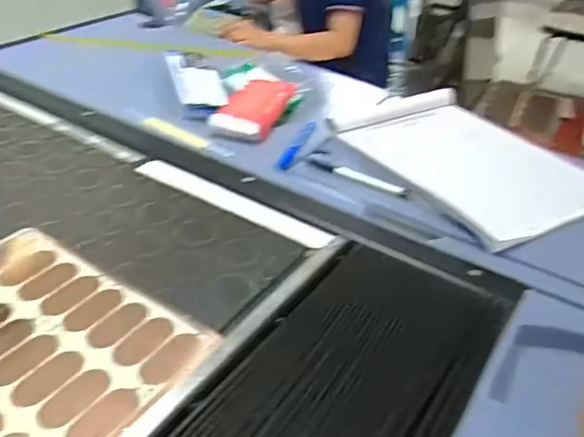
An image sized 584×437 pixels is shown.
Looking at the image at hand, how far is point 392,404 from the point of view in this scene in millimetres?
430

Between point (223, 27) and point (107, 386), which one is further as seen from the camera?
point (223, 27)

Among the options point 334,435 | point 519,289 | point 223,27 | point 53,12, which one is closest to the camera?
point 334,435

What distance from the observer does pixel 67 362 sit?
45.0cm

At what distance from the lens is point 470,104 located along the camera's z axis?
2.301 m

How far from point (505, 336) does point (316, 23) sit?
146.0 centimetres

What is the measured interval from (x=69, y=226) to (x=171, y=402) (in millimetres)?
270

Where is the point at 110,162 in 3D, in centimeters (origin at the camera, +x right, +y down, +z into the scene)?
(-22.1, -6.8, 69.7)

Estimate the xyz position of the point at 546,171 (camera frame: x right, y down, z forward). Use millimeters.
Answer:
(317, -58, 707)

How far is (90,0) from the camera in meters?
1.379

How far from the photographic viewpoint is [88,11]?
137.8 cm

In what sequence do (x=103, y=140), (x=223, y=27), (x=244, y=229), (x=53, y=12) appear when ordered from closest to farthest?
(x=244, y=229)
(x=103, y=140)
(x=53, y=12)
(x=223, y=27)

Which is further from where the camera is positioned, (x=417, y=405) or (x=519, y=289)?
(x=519, y=289)

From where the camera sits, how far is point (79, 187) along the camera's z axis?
2.153 ft

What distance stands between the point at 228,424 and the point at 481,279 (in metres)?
0.282

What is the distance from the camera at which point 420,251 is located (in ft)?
1.959

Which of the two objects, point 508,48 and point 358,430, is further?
point 508,48

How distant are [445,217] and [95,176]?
1.333 ft

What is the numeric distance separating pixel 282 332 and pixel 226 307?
61mm

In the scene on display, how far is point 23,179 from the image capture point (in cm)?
66.5

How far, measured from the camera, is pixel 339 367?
1.488ft

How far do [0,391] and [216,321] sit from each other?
0.170 m

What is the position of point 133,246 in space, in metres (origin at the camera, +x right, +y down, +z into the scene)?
(-0.158, 0.028, 0.572)
